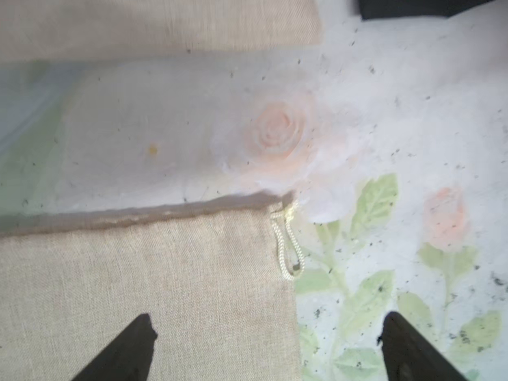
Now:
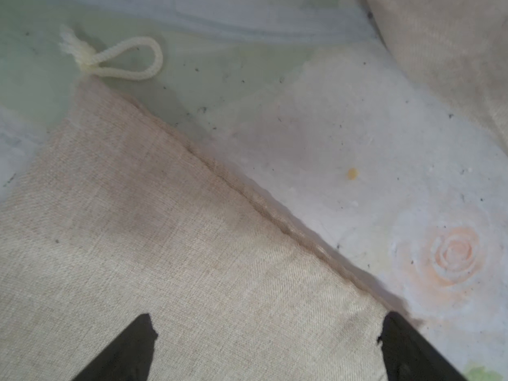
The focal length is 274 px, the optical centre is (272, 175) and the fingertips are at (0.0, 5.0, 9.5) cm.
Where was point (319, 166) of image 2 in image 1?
[127, 165]
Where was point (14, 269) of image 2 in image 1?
out of view
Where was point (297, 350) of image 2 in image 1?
[214, 283]
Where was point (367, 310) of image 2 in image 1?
[226, 221]
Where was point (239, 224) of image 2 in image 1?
[93, 246]
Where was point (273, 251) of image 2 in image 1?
[129, 242]
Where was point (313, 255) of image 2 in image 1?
[157, 222]
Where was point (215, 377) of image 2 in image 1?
[172, 343]
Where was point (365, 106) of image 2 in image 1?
[124, 102]
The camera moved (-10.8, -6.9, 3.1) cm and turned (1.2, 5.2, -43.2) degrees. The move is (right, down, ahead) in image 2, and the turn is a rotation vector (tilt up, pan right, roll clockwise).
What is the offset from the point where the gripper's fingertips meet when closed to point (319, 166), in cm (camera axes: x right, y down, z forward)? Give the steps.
In image 1: (127, 165)
Lens distortion: small
Without the rotation = (127, 165) rotated by (-1.2, -5.2, 43.2) degrees = (144, 60)
Parallax in x = 144 − 319 = -175 px
Pixels from centre = 144 − 272 = -128 px
Depth = (focal length × move right − pixels from centre × move ahead) / parallax = (274 × (-10.8) − (-128) × 3.1) / (-175) = (-2959.2 − (-396.8)) / (-175) = -2562.4 / (-175) = 14.6 cm
Right of the camera = (x − centre x) × depth / focal length = (319 − 272) × 14.6 / 274 = 2.5 cm
Down from the camera = (y − centre y) × depth / focal length = (166 − 175) × 14.6 / 274 = -0.5 cm
Offset = (right, down, depth) − fingertips = (2.5, -0.5, 14.6) − (0.0, 5.0, 9.5) = (2.5, -5.5, 5.1) cm
Is that point where the fingertips would close? no
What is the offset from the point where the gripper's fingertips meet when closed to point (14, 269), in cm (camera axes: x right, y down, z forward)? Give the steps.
In image 1: out of view, so can't triangulate
Depth ≈ 11.7 cm
Right of the camera ≈ -11.0 cm
Down from the camera ≈ 3.8 cm
Offset = (right, down, depth) − fingertips = (-11.0, 3.8, 11.7) − (0.0, 5.0, 9.5) = (-11.0, -1.2, 2.2) cm
Is that point where the fingertips would close? no
